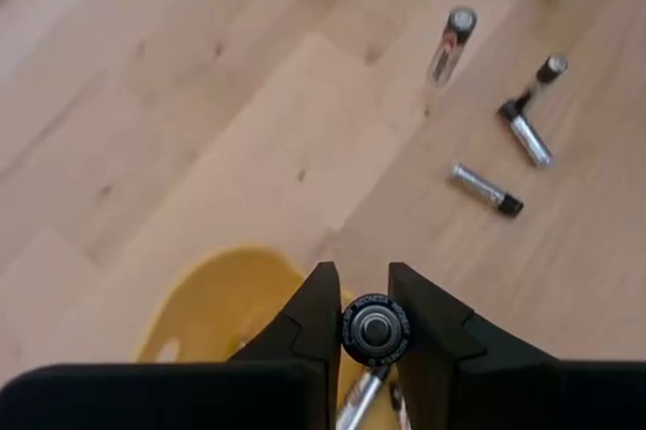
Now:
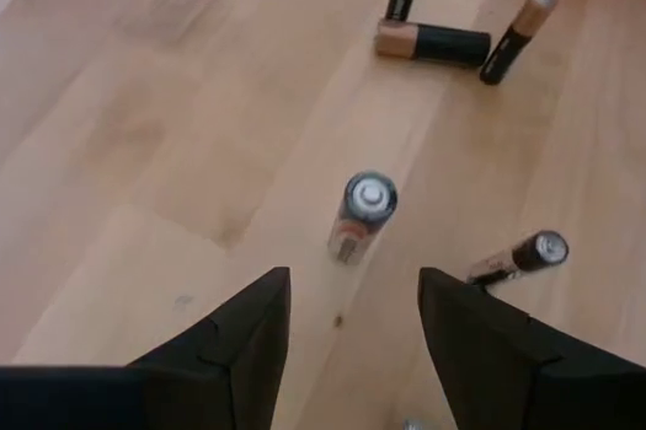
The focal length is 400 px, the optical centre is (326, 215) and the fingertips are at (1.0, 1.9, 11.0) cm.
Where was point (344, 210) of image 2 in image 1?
[447, 26]
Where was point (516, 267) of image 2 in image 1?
[537, 81]
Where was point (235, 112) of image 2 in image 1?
out of view
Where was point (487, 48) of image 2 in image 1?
out of view
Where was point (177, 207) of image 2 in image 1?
[341, 38]
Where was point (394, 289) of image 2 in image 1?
[464, 101]
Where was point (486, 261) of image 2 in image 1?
[522, 89]
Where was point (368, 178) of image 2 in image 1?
[463, 9]
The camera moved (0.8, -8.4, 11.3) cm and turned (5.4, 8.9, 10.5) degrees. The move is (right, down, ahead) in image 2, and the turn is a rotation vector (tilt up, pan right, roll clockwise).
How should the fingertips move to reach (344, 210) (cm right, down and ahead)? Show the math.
Same point in image 1: (447, 26)
Lens distortion: small
With the camera's turn undone = (447, 26) rotated by (-5.4, -8.9, -10.5) degrees = (348, 63)
Shift in y = 63 − 210 = -147 px
Pixels from centre = 63 − 215 = -152 px
Depth = (focal length × move down − pixels from centre × move ahead) / shift = (400 × (-8.4) − (-152) × 11.3) / (-147) = (-3360 − (-1717.6)) / (-147) = -1642.4 / (-147) = 11.2 cm
Right of the camera = (x − centre x) × depth / focal length = (344 − 326) × 11.2 / 400 = 0.5 cm
Down from the camera = (y − centre y) × depth / focal length = (210 − 215) × 11.2 / 400 = -0.1 cm
From the fingertips = (right, down, depth) − fingertips = (0.5, -0.1, 11.2) − (1.0, 1.9, 11.0) = (-0.5, -2.0, 0.2) cm
Is that point where the fingertips would close? no
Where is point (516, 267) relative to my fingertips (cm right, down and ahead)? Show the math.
Same point in image 1: (537, 81)
Lens distortion: small
With the camera's turn undone = (537, 81) rotated by (-5.4, -8.9, -10.5) degrees = (437, 101)
Shift in y = 101 − 267 = -166 px
Pixels from centre = 101 − 215 = -114 px
Depth = (focal length × move down − pixels from centre × move ahead) / shift = (400 × (-8.4) − (-114) × 11.3) / (-166) = (-3360 − (-1288.2)) / (-166) = -2071.8 / (-166) = 12.5 cm
Right of the camera = (x − centre x) × depth / focal length = (516 − 326) × 12.5 / 400 = 5.9 cm
Down from the camera = (y − centre y) × depth / focal length = (267 − 215) × 12.5 / 400 = 1.6 cm
From the fingertips = (right, down, depth) − fingertips = (5.9, 1.6, 12.5) − (1.0, 1.9, 11.0) = (4.9, -0.3, 1.5) cm
Is that point where the fingertips would close? no
